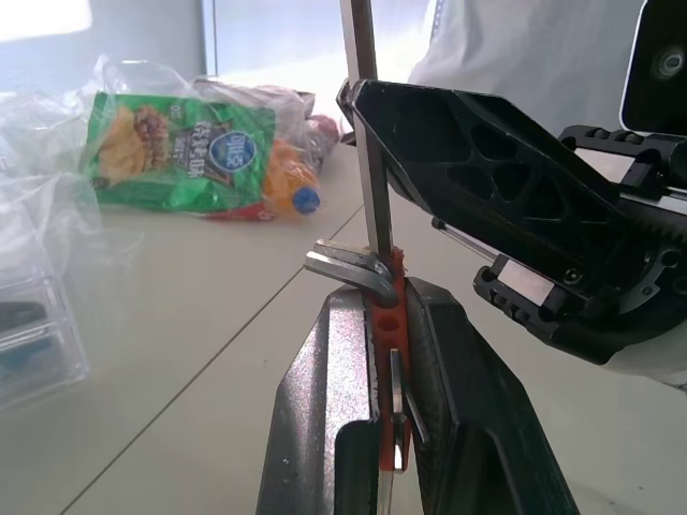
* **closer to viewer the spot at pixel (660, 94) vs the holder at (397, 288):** holder at (397, 288)
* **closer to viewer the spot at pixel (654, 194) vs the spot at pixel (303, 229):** spot at pixel (654, 194)
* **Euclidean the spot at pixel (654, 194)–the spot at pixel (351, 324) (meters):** 0.08
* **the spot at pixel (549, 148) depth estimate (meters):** 0.09
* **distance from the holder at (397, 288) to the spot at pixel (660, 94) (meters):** 0.09
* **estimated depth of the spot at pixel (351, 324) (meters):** 0.07
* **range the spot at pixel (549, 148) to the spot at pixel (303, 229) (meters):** 0.41
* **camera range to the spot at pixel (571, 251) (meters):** 0.10
